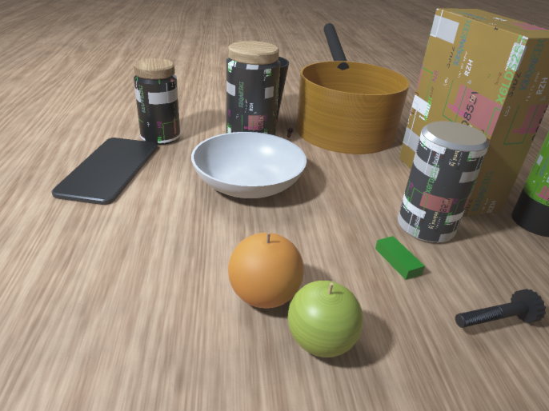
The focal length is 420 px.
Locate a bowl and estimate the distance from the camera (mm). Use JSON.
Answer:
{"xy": [248, 164], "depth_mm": 593}

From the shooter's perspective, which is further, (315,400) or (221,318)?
(221,318)

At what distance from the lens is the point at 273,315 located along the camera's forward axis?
38.0cm

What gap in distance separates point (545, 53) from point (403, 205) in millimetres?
204

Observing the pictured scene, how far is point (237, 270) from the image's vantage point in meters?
0.358

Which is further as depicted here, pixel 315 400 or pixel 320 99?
pixel 320 99

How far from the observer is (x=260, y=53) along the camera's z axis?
557 mm

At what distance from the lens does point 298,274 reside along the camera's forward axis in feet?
1.194

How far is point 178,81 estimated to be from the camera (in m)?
0.877

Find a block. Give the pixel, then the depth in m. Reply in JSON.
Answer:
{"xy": [399, 257], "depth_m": 0.437}

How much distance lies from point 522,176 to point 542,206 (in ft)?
0.508

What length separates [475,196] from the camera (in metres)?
0.514

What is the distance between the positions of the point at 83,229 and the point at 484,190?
0.464 metres

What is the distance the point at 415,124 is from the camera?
598 millimetres

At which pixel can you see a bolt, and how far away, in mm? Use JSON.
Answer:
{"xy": [518, 307], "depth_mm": 381}

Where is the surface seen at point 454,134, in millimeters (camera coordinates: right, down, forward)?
(183, -72, 432)

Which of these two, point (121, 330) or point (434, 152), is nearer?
point (121, 330)

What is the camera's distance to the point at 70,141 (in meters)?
0.626

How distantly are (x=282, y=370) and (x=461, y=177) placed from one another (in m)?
0.257

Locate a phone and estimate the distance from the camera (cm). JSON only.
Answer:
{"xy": [106, 171], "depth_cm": 54.7}

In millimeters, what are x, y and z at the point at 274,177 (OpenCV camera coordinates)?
(-1, -37, 569)
